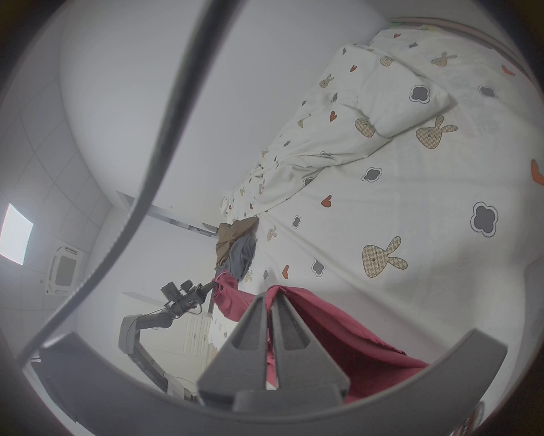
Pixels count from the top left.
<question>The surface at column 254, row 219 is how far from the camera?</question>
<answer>It's about 0.849 m away.</answer>
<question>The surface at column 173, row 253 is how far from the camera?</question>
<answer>It's about 2.906 m away.</answer>
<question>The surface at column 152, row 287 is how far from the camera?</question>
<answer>It's about 2.297 m away.</answer>
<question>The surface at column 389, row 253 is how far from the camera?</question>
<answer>It's about 0.205 m away.</answer>
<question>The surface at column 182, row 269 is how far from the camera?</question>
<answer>It's about 2.844 m away.</answer>
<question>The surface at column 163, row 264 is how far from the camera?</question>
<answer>It's about 2.667 m away.</answer>
